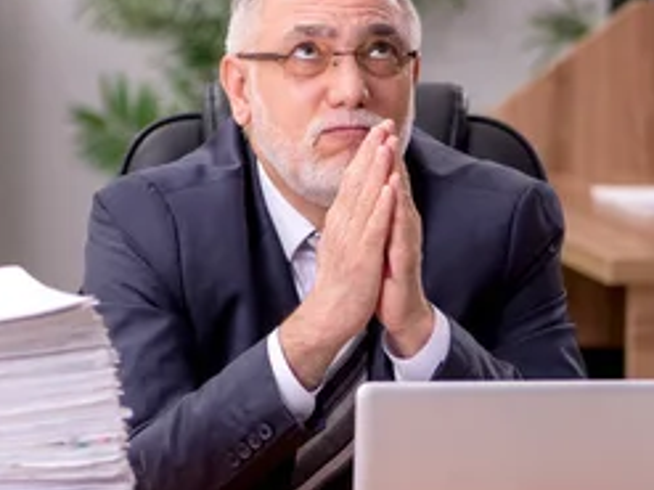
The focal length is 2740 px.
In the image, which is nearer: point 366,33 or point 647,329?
point 366,33

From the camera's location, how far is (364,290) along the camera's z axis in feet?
8.46

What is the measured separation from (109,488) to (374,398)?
220mm

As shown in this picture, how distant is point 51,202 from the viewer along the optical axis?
716 cm

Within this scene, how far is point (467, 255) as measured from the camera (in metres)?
2.96

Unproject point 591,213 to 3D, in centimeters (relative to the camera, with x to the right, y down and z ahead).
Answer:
(49, -6, 503)

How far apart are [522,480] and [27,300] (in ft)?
1.39

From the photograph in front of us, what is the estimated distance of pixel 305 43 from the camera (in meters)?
2.85

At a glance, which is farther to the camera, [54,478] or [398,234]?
[398,234]

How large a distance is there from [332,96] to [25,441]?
2.58 ft

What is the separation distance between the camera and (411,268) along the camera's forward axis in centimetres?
261

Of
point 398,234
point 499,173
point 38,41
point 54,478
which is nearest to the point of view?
point 54,478

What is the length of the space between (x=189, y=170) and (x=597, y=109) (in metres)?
2.57

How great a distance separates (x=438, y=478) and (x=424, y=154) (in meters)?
0.93

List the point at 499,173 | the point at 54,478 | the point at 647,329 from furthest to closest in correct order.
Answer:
the point at 647,329, the point at 499,173, the point at 54,478

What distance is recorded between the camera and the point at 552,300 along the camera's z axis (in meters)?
3.04

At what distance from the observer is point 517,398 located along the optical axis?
2.18 m

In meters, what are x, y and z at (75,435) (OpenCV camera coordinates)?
(-0.20, 0.15, 2.16)

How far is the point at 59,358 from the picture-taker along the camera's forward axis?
2169 mm

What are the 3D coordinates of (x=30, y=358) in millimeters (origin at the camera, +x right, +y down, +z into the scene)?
(-232, 89, 2162)

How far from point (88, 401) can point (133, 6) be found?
465cm

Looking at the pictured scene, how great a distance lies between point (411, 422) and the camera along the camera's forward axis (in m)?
2.19

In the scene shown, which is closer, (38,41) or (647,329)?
(647,329)
